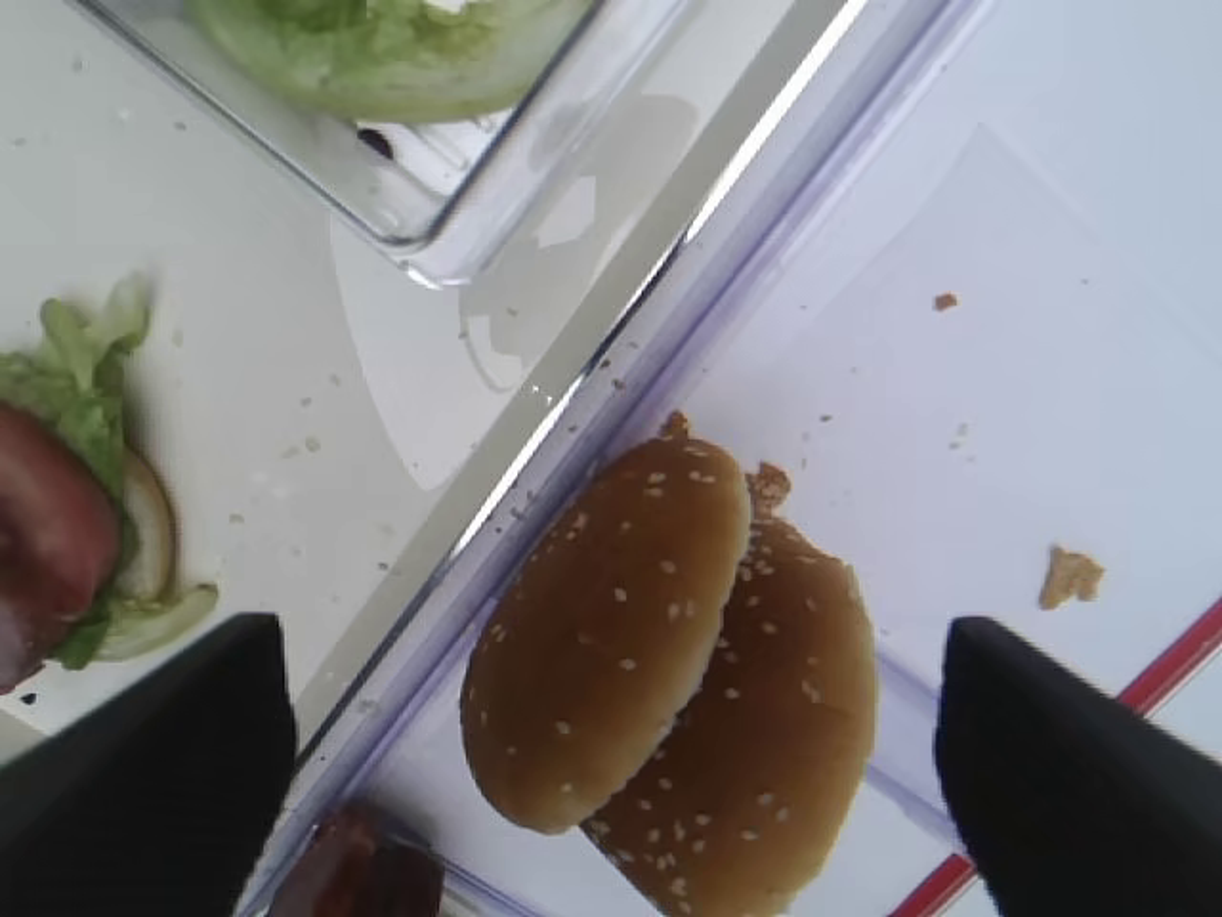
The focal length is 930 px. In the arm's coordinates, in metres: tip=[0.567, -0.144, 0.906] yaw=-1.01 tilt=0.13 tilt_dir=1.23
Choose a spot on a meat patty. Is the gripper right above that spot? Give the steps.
Meat patty: at (58, 514)
Where the gripper would land: (641, 504)
Offset right in the image: about -0.137 m
Offset up in the image: about -0.015 m
Image right, in the arm's axes = (cos(yaw), sin(yaw)) = (cos(-1.01), sin(-1.01)) = (0.532, -0.847)
Image up, in the arm's axes = (-sin(yaw), cos(yaw)) = (0.847, 0.532)
Move = offset right * image right + offset up * image up = -0.137 * (0.532, -0.847) + (-0.015) * (0.847, 0.532) = (-0.086, 0.108) m
New position = tip + move = (0.567, -0.144) + (-0.086, 0.108) = (0.481, -0.036) m
Distance to move = sqrt((-0.086)^2 + 0.108^2) = 0.138 m
Lined up (within 0.02 m)? 0.138 >= 0.02, so no
